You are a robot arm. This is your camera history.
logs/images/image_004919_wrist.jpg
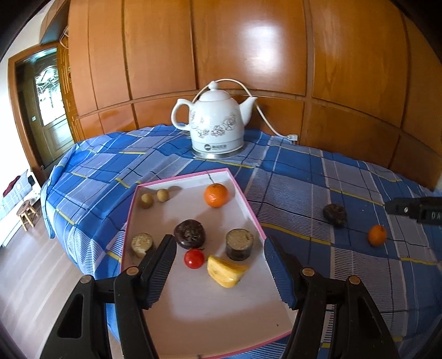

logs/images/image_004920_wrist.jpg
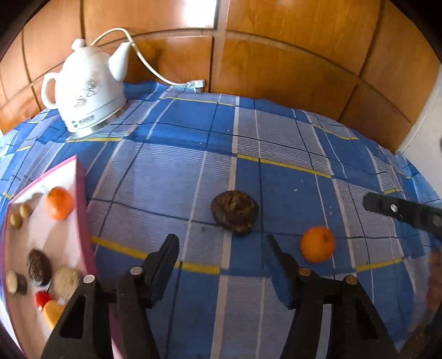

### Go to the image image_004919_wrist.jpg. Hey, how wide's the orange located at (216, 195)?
around 1.7 inches

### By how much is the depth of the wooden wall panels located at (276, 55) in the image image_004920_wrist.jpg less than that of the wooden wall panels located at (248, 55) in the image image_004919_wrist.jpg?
4.8 inches

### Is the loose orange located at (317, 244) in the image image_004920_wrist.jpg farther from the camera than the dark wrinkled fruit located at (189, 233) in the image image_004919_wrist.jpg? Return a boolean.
false

